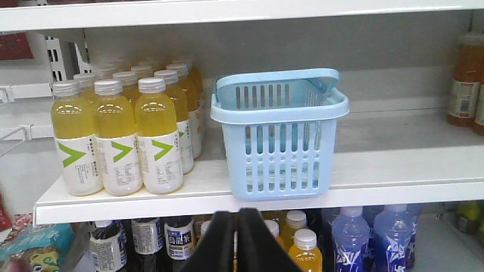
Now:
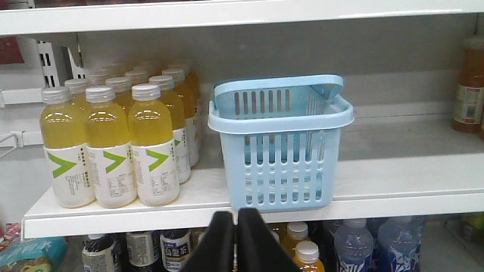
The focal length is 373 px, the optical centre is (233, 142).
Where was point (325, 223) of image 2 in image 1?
[323, 213]
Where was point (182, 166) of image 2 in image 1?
[186, 157]
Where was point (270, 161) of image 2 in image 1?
[270, 150]
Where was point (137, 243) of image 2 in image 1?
[142, 232]
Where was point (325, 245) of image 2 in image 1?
[323, 234]
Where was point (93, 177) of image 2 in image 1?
[101, 166]
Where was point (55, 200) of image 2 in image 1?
[65, 188]
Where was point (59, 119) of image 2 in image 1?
[69, 111]
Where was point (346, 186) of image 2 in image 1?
[343, 176]
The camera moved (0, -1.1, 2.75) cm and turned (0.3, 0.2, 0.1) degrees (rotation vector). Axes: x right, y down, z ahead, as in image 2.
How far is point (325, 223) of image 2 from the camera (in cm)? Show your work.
Match in image 1: (323, 213)
Lens distortion: small
Without the rotation = (323, 213) rotated by (-0.3, -0.2, -0.1) degrees = (322, 215)
Shift in y = 215 - 223 = -8 px, too small to triangulate
Depth ~ 78.8 cm
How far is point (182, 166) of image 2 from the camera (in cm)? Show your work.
Match in image 1: (186, 157)
Lens distortion: small
Without the rotation = (186, 157) rotated by (-0.3, -0.2, -0.1) degrees = (185, 159)
Shift in y = 159 - 166 = -7 px, too small to triangulate
Depth ~ 63.3 cm
